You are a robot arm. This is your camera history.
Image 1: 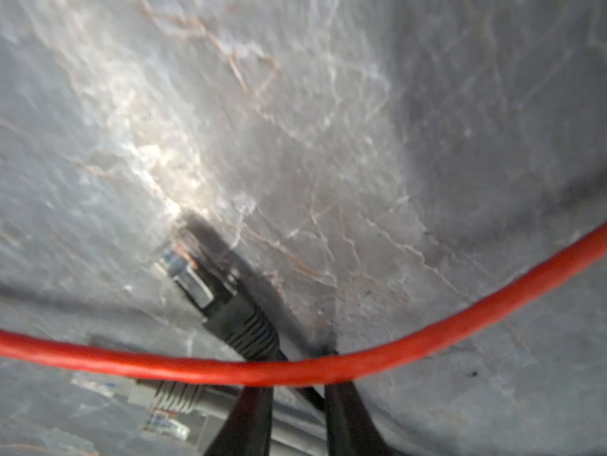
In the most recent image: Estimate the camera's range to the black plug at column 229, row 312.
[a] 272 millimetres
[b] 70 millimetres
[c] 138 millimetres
b
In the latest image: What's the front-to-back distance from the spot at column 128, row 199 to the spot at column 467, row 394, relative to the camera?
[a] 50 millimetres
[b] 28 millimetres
a
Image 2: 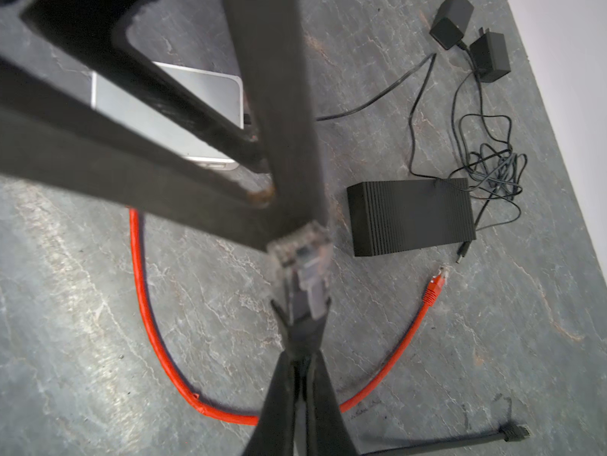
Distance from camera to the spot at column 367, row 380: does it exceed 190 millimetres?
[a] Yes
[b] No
a
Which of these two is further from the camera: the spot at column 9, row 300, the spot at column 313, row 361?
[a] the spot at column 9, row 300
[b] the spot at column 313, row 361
a
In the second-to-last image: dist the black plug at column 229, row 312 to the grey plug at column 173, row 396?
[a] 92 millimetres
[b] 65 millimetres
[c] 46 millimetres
c
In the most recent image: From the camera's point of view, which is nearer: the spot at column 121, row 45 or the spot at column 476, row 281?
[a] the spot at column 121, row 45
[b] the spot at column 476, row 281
a
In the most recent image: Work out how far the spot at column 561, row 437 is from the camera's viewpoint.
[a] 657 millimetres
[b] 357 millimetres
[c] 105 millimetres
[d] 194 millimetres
b
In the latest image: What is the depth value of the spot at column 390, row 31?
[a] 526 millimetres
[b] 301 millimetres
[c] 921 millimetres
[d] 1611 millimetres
b
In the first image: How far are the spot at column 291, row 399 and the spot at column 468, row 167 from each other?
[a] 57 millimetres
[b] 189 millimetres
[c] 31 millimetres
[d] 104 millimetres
d
